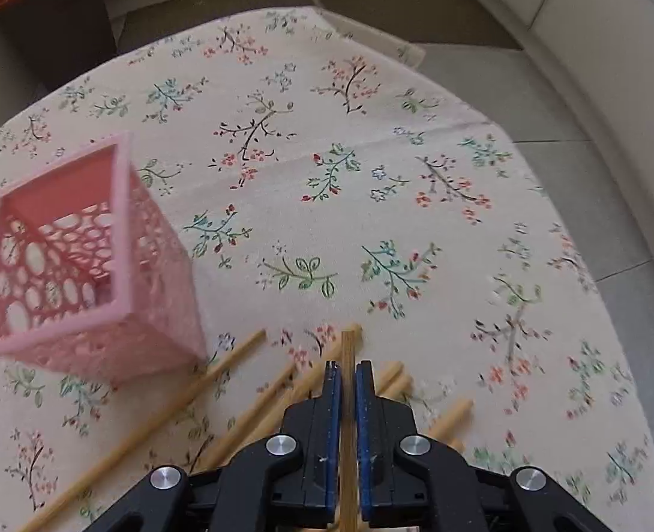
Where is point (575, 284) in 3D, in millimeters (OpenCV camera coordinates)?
(176, 11, 220)

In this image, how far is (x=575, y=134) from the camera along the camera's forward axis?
0.659m

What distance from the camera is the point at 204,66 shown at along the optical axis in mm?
263

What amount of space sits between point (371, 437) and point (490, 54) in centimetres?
94.7

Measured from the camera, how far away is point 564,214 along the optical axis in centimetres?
56.7

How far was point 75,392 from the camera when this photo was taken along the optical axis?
175 millimetres

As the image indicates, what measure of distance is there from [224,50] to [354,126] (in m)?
0.137

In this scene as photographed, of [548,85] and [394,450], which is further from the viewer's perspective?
[548,85]

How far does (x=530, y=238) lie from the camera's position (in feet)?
0.758

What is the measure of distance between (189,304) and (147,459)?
91 millimetres

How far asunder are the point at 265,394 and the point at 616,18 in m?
0.846

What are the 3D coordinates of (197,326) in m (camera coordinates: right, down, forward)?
(-0.069, 0.031, 0.185)

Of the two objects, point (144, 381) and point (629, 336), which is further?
point (629, 336)

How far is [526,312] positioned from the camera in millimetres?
210

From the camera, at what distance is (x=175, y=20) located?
2.358ft

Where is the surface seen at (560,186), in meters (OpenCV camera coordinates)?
(0.440, -0.157, 0.591)

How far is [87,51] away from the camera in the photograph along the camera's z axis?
58.5 centimetres

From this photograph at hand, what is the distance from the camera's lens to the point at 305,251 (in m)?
0.217

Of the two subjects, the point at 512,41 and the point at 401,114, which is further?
the point at 512,41

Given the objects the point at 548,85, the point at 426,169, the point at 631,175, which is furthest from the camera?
the point at 548,85

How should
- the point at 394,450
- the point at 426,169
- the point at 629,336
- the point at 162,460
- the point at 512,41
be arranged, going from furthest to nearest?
the point at 512,41, the point at 629,336, the point at 426,169, the point at 162,460, the point at 394,450

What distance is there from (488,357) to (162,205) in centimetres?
22.5

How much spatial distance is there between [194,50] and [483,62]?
71.8 cm
